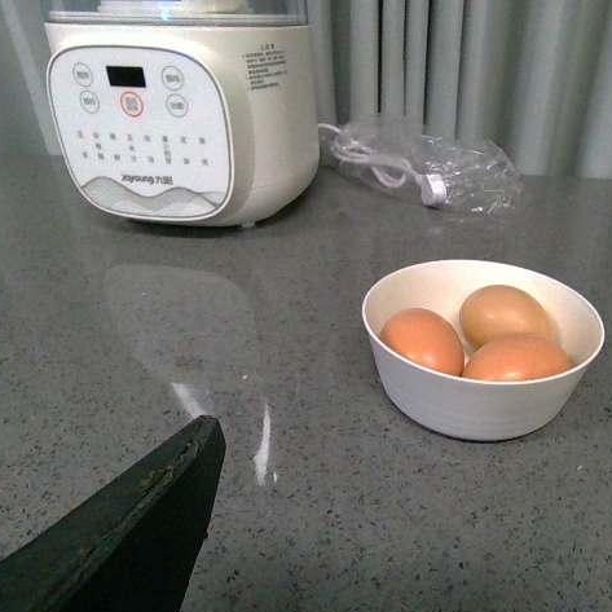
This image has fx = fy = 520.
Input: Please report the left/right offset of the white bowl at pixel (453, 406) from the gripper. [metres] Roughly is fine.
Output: I'd say 0.02 metres right.
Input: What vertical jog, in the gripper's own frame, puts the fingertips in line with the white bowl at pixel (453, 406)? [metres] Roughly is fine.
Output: Move 0.08 metres down.
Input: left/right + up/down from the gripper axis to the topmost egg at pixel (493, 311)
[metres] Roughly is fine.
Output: Shift 0.05 metres right and 0.07 metres down.
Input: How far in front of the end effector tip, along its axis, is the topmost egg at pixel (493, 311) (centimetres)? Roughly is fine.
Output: About 16 centimetres along the axis.
